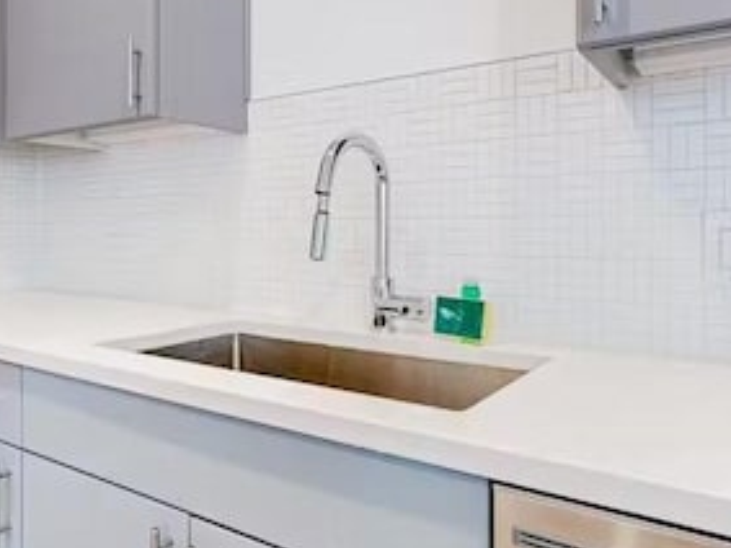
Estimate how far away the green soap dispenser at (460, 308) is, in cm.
131.1
